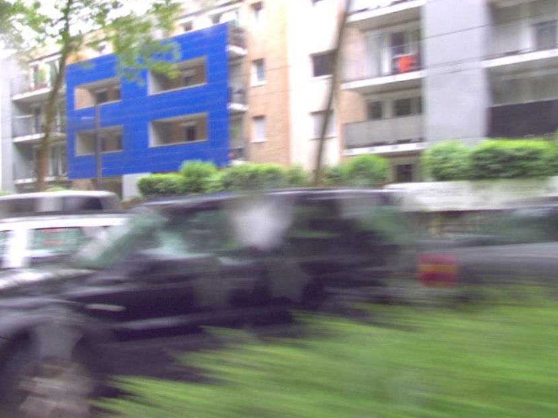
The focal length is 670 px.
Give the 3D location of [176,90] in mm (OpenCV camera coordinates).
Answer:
(-5379, -5989, 34654)

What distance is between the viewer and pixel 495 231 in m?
7.79

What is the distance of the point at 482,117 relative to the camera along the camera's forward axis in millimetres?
25642

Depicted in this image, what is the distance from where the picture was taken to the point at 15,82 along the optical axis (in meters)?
43.4

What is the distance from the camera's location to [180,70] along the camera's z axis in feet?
120

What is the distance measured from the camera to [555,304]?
752 centimetres

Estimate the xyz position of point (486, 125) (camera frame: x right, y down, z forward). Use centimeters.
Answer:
(661, -258, 2242)

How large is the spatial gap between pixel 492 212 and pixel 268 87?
85.7ft

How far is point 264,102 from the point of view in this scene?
3357 centimetres

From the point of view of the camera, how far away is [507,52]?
2611 cm

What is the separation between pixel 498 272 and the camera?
302 inches

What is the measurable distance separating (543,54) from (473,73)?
2.64m

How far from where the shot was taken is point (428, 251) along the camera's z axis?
5709 millimetres

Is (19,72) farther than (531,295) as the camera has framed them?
Yes

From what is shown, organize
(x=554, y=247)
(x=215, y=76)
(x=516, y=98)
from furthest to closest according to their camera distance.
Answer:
(x=215, y=76), (x=516, y=98), (x=554, y=247)

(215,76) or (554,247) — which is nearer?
(554,247)

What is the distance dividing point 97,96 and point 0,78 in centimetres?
1789

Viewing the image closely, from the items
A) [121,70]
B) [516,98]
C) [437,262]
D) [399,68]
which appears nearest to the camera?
[437,262]

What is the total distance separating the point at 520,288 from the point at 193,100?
2824cm

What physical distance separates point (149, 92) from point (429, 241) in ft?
105

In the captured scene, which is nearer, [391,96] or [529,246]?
[529,246]

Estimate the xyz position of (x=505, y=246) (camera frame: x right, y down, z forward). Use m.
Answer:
(2.52, 0.41, 7.79)

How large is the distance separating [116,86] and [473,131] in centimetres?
2037
